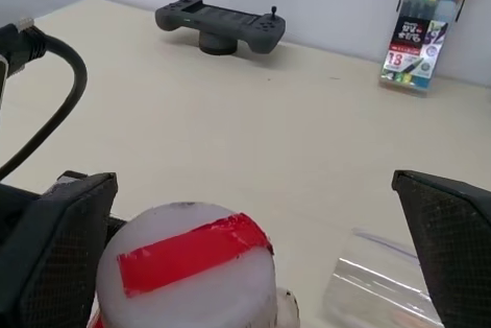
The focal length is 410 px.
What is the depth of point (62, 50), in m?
0.146
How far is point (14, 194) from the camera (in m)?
0.135
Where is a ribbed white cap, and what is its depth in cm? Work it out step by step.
Position in the image: (187, 298)
Endpoints: (99, 305), (276, 295)
Size in the image = sqrt((276 - 99)**2 + (305 - 295)**2) = 177 px
True size ~ 3.8 cm
Distance = focal length * true size / size in the image = 410 * 3.8 / 177 = 8.8 cm
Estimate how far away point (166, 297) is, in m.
0.086
